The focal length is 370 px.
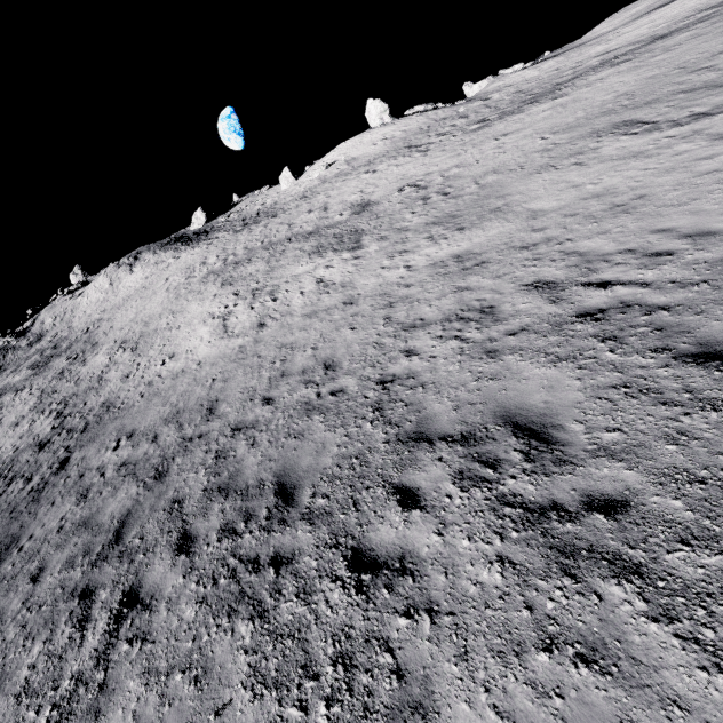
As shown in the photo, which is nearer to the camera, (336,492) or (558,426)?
(558,426)

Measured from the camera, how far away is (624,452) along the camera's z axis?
4229mm

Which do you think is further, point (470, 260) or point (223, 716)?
point (470, 260)

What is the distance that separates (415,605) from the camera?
3.85 meters

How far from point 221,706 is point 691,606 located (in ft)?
14.9

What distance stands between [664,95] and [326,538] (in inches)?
775

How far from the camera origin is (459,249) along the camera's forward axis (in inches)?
487

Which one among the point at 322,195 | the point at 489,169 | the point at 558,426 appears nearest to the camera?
the point at 558,426

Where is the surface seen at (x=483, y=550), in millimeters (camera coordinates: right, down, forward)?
(1330, 2071, 4008)

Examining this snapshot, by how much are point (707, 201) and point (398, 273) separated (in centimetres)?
809

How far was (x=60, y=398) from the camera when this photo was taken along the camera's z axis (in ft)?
66.0

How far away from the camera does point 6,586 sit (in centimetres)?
773

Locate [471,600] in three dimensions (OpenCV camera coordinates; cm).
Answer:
(110, 238, 365)

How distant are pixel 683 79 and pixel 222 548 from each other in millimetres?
22151

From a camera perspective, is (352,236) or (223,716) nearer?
(223,716)

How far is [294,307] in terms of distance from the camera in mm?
15635

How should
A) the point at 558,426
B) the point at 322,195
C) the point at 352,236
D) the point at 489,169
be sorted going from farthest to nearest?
the point at 322,195 → the point at 352,236 → the point at 489,169 → the point at 558,426

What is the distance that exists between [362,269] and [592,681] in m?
14.1

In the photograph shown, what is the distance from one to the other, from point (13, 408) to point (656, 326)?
1199 inches

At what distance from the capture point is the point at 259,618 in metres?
4.53

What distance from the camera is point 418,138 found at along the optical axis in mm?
33170

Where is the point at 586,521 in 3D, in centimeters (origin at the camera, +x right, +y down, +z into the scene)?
(232, 165, 379)

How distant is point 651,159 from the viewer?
10.8m
